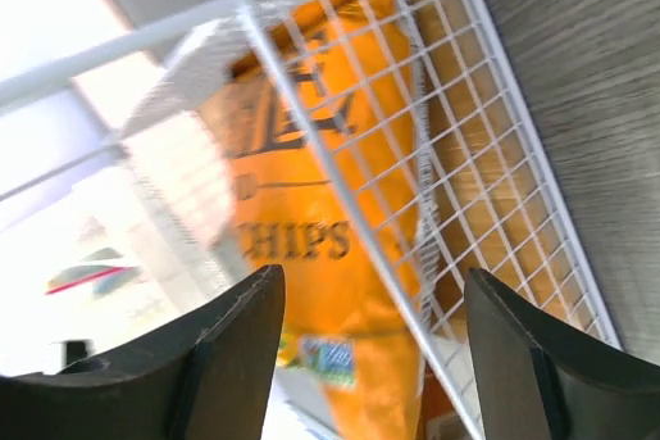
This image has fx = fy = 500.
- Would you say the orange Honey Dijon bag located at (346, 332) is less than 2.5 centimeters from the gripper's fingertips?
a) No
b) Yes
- a) No
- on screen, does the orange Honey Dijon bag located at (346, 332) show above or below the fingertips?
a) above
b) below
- b) below
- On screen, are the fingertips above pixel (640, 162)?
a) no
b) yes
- a) no
